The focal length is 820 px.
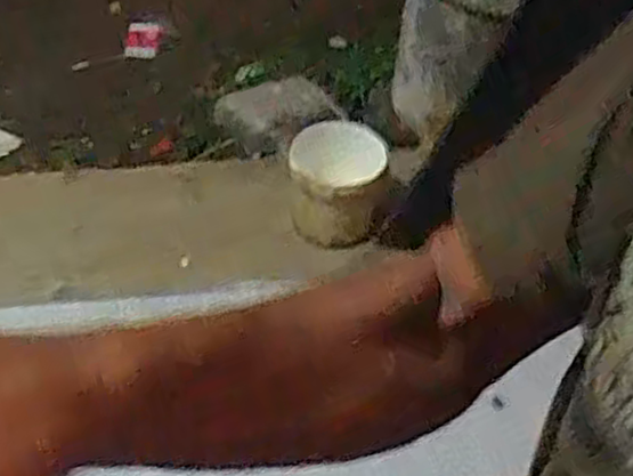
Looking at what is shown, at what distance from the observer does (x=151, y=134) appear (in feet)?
4.810

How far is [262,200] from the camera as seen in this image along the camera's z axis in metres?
1.260

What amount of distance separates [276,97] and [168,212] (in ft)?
1.249

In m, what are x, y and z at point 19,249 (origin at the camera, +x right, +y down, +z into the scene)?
(-0.399, 0.015, 1.109)

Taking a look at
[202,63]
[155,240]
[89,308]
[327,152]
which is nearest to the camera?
[89,308]

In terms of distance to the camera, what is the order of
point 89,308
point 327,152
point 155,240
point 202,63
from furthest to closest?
point 202,63 → point 155,240 → point 327,152 → point 89,308

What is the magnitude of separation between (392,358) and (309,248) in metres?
0.827

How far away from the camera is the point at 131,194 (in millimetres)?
1173

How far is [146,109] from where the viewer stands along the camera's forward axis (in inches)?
57.93

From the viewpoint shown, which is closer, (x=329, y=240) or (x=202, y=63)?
(x=329, y=240)

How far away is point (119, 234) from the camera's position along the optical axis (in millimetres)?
1174

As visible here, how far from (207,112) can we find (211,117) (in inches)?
0.48

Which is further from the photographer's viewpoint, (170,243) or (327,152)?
(170,243)

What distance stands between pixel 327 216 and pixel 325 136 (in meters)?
0.114

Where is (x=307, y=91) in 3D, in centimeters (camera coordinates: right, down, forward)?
(-1.7, -26.5, 150.1)

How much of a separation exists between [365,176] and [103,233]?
1.295 feet

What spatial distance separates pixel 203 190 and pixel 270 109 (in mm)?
313

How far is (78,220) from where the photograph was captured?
1.145 meters

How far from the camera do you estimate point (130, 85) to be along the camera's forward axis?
4.702ft

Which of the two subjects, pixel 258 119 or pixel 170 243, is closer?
pixel 170 243

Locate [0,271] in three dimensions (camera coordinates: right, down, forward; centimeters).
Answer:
(-42.3, 4.4, 110.3)

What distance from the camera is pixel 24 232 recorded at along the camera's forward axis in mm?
1112

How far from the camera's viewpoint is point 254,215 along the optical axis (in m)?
1.257
